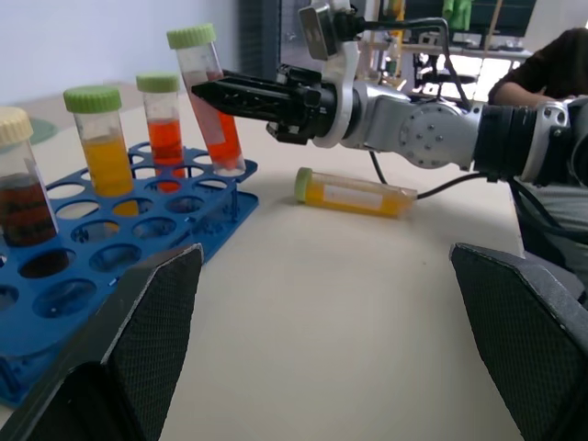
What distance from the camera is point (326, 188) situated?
352mm

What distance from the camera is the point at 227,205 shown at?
33.0cm

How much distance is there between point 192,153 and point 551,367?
336 mm

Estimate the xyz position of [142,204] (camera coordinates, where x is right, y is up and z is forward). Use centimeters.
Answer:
(-11.4, 1.4, 27.3)

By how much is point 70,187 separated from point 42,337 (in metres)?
0.204

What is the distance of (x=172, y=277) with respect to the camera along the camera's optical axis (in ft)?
0.265

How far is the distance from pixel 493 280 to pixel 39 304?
0.667 ft

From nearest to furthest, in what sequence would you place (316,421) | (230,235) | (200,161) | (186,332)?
(186,332) < (316,421) < (230,235) < (200,161)

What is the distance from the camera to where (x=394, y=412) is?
0.180m

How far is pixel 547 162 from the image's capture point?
281mm

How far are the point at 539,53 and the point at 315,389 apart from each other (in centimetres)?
131.0

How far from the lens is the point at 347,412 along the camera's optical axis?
0.179 m

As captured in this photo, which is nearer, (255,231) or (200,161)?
(255,231)

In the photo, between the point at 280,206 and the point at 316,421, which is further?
the point at 280,206

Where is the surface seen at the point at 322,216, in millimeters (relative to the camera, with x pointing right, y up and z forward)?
(27, 6, 346)

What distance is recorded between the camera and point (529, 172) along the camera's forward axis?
29.0 centimetres

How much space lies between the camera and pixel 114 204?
26.5cm

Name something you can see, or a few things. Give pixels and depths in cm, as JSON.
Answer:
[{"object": "person", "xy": [543, 64], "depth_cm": 107.7}]
